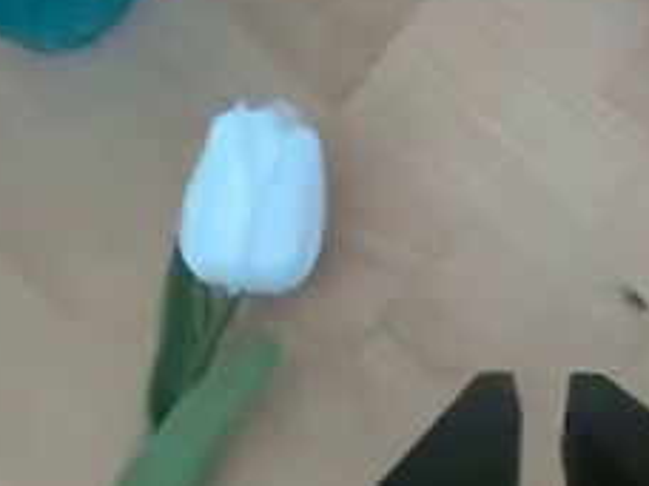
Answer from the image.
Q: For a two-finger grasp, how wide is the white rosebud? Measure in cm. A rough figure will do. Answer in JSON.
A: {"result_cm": 3}
